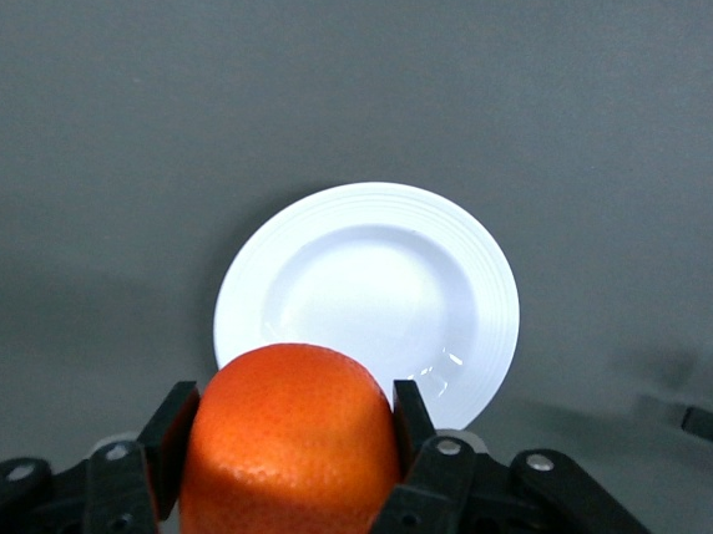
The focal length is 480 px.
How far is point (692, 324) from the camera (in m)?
0.408
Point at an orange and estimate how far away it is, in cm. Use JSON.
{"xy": [288, 441], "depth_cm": 11.5}
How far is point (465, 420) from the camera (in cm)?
37.9
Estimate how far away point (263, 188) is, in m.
0.350
